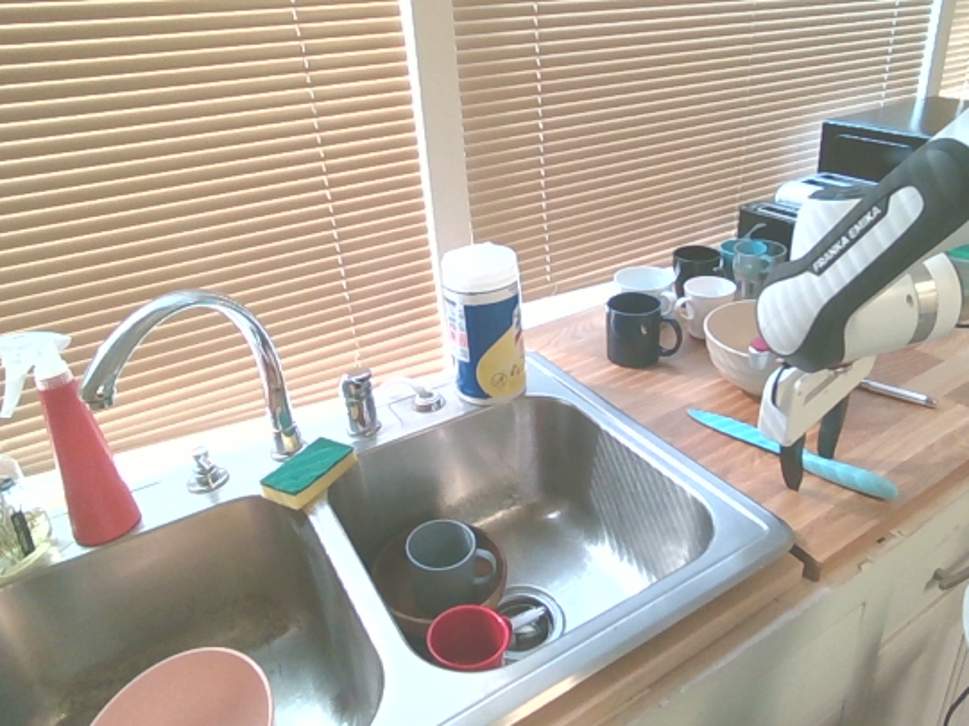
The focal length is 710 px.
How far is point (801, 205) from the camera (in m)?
0.710
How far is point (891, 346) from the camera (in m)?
0.624
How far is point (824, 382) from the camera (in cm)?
77.0
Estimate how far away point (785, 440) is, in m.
0.737
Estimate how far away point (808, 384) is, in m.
0.736
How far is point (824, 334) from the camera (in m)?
0.588
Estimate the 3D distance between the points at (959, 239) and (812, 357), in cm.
15.9
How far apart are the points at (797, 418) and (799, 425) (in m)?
0.013
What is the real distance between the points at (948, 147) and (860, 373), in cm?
41.5
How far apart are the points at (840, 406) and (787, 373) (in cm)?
15.4
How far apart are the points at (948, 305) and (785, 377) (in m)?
0.167
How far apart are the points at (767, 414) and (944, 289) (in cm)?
21.2
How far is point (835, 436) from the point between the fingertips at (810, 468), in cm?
4.9
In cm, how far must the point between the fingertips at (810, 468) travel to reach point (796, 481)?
5.4
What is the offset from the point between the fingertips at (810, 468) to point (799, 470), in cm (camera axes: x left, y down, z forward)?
3.2, -1.0, -4.9
